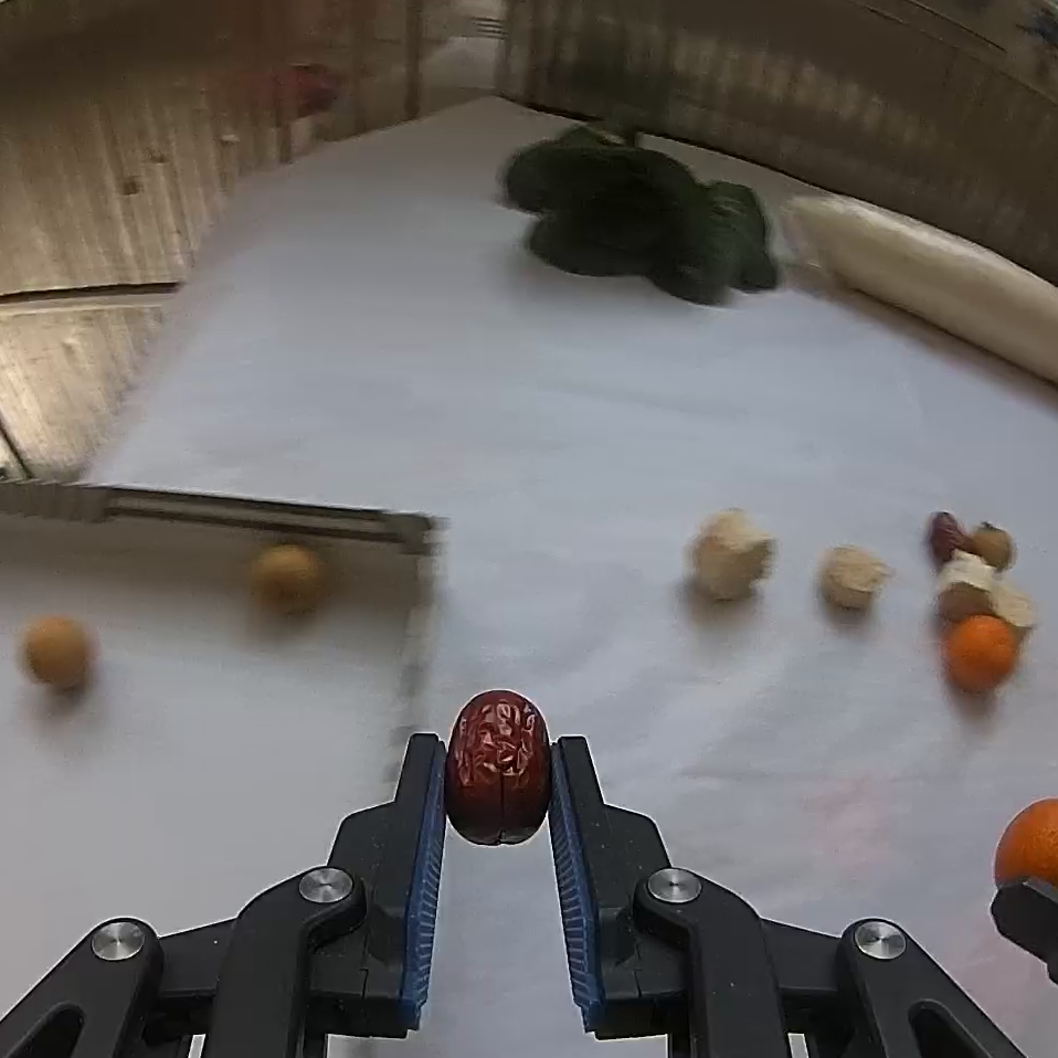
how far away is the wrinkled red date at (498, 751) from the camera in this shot Roughly 115 mm
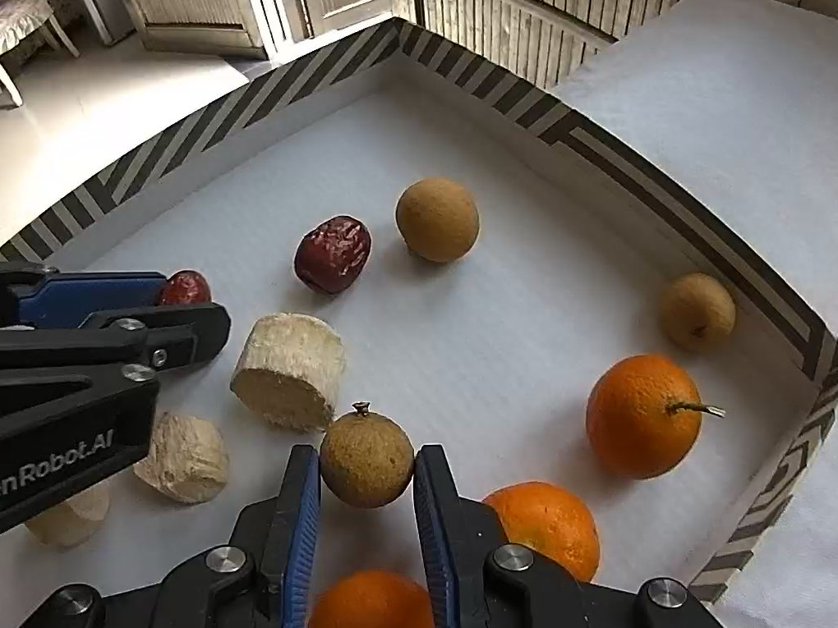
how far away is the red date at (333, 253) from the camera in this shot Roughly 157 mm
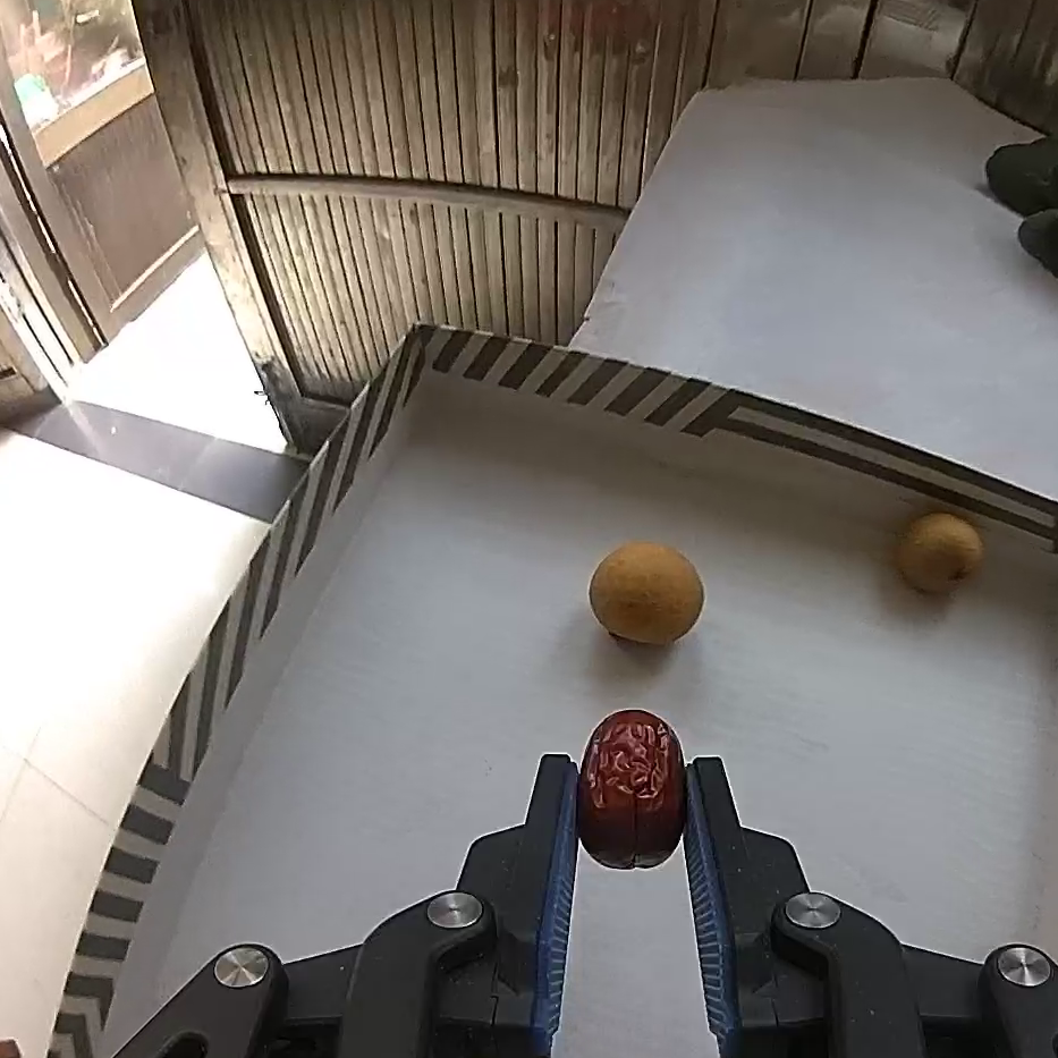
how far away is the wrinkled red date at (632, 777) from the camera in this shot Roughly 113 mm
